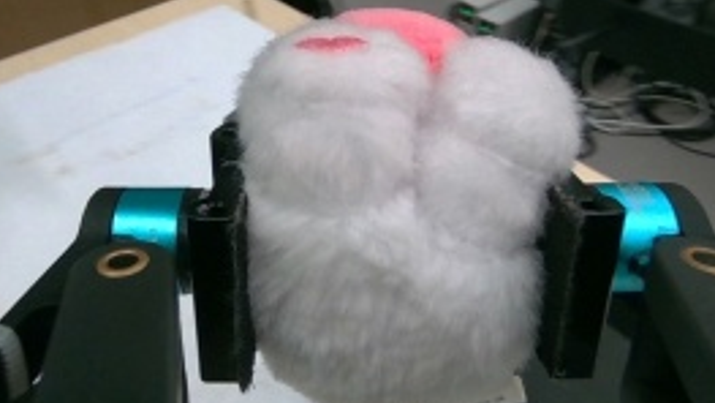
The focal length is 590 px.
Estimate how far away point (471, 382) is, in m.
0.08
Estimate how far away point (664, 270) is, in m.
0.07
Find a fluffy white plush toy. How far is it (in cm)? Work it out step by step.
Position in the image: (409, 121)
Edges: (251, 212), (542, 212)
Span in the image = 542 - 251 = 291 px
Physical span: about 4.2 cm
Depth = focal length * physical span / span in the image = 590 * 4.2 / 291 = 8.5 cm
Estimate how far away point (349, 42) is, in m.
0.09
